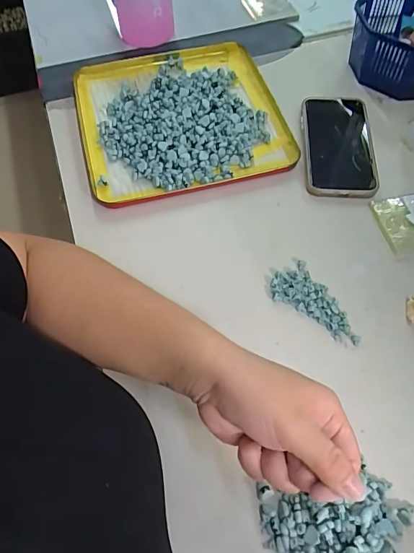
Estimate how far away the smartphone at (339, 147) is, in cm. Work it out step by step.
Edge pixels: (339, 98), (339, 197)
Physical size parallel to the image plane ≈ 11.8 cm
Size in the image = 197 − 98 = 99 px
Focal length ≈ 400 px
Depth = focal length × physical size ÷ size in the image = 400 × 11.8 ÷ 99 = 47.7 cm
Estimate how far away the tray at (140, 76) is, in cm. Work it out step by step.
Edge pixels: (81, 144), (277, 104)
Physical size parallel to the image plane ≈ 24.6 cm
Size in the image = √((277 − 81)² + (144 − 104)²) = 200 px
Depth = focal length × physical size ÷ size in the image = 400 × 24.6 ÷ 200 = 49.2 cm
